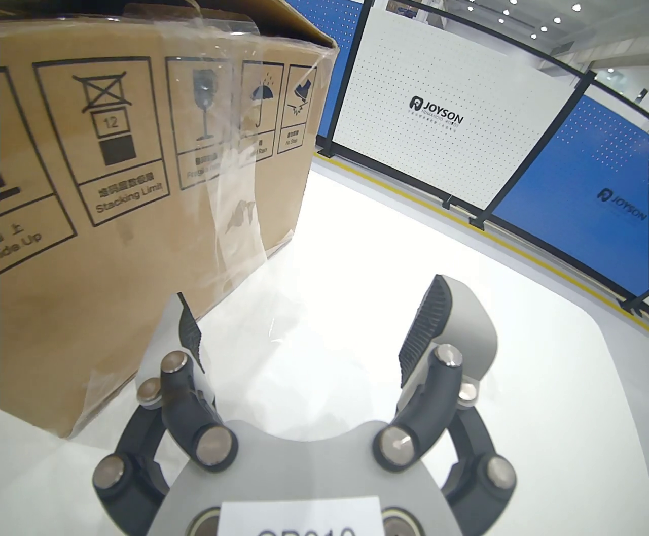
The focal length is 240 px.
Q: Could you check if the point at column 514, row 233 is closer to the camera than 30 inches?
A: no
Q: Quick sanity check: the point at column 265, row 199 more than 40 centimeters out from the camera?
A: no
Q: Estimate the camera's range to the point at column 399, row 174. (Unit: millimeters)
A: ~2129 millimeters
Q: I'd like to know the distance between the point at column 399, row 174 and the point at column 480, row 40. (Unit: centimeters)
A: ~103.0 centimeters
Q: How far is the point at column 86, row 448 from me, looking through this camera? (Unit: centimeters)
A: ~11.8 centimeters
